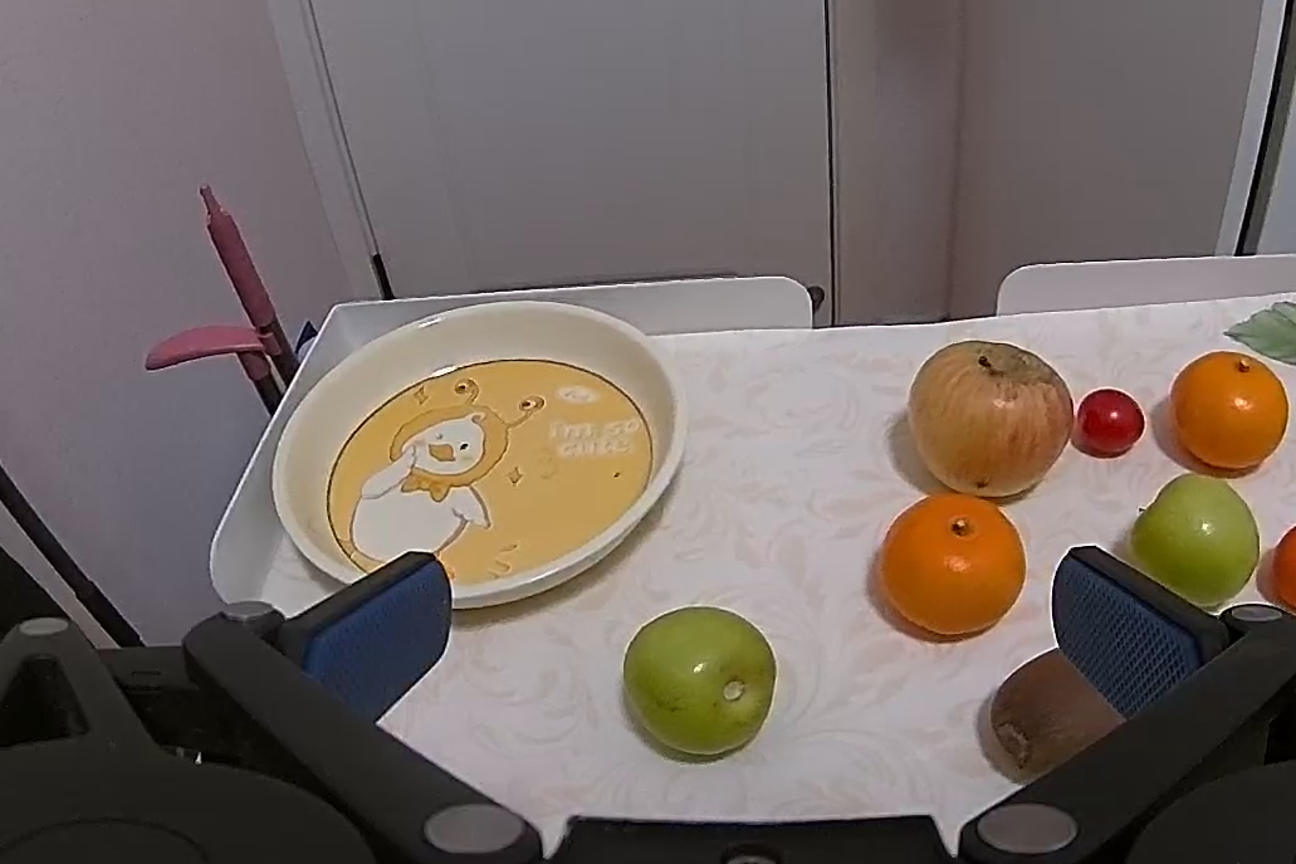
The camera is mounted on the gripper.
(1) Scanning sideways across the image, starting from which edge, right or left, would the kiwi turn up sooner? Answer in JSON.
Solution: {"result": "right"}
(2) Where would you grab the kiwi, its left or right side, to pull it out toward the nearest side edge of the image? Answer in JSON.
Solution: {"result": "right"}
